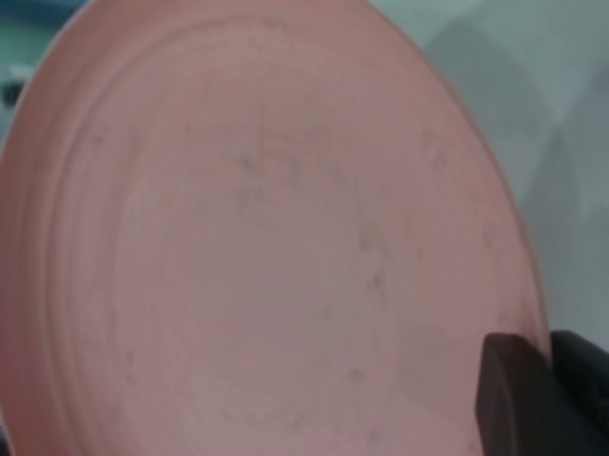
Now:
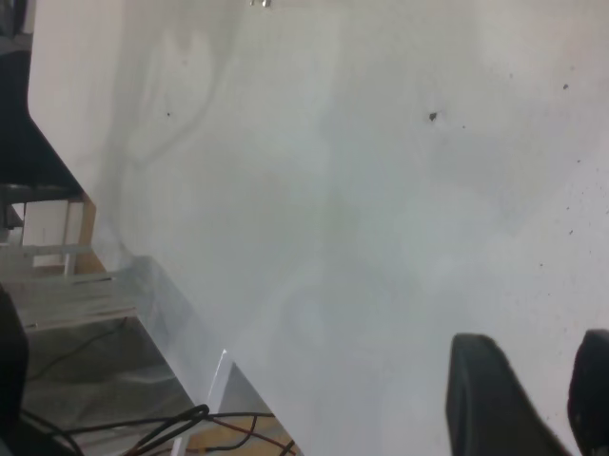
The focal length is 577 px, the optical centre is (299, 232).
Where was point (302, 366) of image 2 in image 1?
out of view
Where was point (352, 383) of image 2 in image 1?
out of view
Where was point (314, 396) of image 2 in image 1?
out of view
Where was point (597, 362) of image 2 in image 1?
on the gripper
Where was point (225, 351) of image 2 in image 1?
out of view
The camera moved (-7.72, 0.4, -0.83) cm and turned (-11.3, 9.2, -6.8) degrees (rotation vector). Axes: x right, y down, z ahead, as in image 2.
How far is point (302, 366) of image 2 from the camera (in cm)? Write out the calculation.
Match in image 1: out of view, so can't triangulate
Estimated depth ≈ 38.6 cm
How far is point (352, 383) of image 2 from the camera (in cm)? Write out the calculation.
Match in image 1: out of view, so can't triangulate
Estimated depth ≈ 34.9 cm
